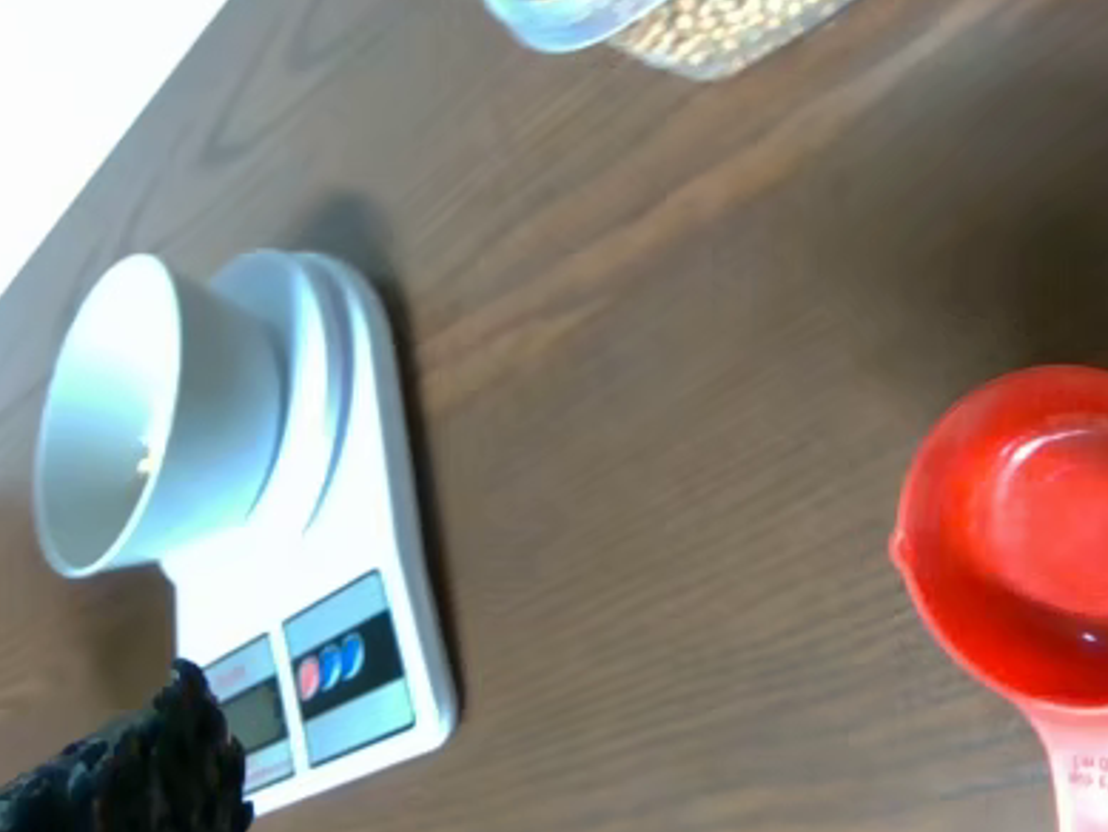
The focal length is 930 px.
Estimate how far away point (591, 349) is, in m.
0.30
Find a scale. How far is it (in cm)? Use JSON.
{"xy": [263, 474], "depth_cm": 33.5}
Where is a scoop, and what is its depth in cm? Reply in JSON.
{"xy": [1080, 511], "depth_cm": 17.8}
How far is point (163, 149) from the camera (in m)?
0.57
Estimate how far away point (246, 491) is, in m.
0.33
